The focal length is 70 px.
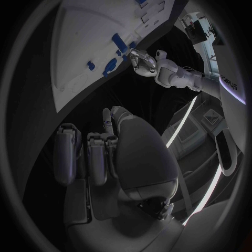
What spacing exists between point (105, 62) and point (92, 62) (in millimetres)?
117

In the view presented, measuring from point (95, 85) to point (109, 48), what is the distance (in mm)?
238

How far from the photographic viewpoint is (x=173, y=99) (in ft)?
3.278

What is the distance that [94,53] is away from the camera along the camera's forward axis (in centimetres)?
10.5

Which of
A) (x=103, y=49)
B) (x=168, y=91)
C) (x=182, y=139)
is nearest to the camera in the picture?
(x=103, y=49)

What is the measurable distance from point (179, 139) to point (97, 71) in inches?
92.00

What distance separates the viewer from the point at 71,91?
0.523ft

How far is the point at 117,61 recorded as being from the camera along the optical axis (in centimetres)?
30.5

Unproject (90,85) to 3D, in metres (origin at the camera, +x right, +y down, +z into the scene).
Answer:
(-0.151, -0.143, 0.274)

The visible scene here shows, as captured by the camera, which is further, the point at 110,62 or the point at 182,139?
the point at 182,139

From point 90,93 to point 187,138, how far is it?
7.917ft

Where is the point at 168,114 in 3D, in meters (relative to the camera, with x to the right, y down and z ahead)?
(0.788, -0.164, 1.103)

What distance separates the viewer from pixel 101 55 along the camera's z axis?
0.135 metres

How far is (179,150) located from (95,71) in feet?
7.727

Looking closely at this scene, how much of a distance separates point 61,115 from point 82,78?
0.147 m

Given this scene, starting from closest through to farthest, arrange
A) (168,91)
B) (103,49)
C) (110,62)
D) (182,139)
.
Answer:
1. (103,49)
2. (110,62)
3. (168,91)
4. (182,139)

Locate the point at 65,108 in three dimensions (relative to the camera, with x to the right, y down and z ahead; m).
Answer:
(-0.217, -0.053, 0.204)

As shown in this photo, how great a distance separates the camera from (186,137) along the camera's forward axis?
159.5cm

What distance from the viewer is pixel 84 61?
0.103 metres

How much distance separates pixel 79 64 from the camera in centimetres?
9.6

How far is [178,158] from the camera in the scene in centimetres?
161.0

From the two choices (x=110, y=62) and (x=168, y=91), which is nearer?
(x=110, y=62)
